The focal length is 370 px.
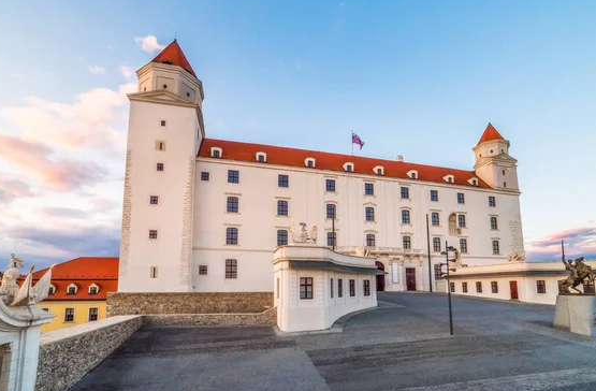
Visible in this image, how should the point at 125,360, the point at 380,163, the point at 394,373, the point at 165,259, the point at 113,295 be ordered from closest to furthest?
the point at 394,373
the point at 125,360
the point at 113,295
the point at 165,259
the point at 380,163

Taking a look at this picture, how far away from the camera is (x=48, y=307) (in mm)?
35073

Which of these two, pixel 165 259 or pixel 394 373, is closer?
pixel 394 373

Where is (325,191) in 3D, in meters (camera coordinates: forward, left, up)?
(39.07, -2.99, 0.39)

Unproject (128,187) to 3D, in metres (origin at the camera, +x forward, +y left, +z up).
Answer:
(31.67, 14.40, 0.67)

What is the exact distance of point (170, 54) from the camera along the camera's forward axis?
36242 millimetres

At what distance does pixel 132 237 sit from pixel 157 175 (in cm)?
567

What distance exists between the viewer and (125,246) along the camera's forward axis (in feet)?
100

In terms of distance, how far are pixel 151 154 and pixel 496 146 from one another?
41668 mm

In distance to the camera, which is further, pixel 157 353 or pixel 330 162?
pixel 330 162

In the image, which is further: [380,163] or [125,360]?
[380,163]

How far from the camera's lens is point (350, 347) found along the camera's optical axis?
15.4 meters

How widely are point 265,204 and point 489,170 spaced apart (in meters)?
30.2

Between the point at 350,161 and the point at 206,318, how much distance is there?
26.8 meters

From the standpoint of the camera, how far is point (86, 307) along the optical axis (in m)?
36.4

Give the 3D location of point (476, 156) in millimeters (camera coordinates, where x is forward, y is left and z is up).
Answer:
(50274, -24630, 5400)

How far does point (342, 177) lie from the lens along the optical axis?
131 ft

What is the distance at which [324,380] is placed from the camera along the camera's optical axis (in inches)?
451

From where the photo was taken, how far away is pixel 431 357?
44.7 ft

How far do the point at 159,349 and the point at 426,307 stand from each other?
18156 mm

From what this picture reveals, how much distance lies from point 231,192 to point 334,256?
16.8m

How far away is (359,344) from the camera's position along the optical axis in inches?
622

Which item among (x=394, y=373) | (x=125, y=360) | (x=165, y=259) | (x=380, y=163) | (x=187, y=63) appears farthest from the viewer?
(x=380, y=163)
